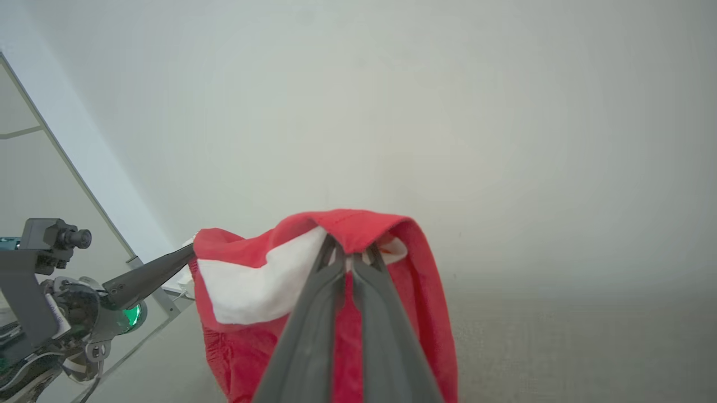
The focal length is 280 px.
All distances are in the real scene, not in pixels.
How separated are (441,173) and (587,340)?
310 mm

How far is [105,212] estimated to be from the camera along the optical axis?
106.0cm

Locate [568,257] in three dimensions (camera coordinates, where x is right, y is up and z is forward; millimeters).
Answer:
(352, -56, 453)

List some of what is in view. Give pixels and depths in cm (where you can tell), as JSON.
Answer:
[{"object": "white strip", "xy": [100, 167], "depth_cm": 99.7}, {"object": "pale panel", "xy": [34, 179]}]

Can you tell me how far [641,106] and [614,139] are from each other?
0.047 m

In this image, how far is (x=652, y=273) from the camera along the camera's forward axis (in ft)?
1.329

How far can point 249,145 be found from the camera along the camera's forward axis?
0.651 meters

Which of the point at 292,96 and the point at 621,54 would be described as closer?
the point at 621,54

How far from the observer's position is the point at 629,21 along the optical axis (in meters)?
0.302

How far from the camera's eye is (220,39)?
1.812 feet

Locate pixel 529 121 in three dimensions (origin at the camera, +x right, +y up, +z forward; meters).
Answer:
(0.249, 0.150, 0.396)

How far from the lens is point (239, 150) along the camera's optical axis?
67.0 cm

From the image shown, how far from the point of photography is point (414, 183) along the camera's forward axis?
0.516m

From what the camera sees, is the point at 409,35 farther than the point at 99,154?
No

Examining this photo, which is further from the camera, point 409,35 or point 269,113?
point 269,113

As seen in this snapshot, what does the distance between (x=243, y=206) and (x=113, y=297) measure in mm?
545

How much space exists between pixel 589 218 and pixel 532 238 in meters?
0.084

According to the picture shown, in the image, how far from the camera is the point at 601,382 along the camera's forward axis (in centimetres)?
25.2
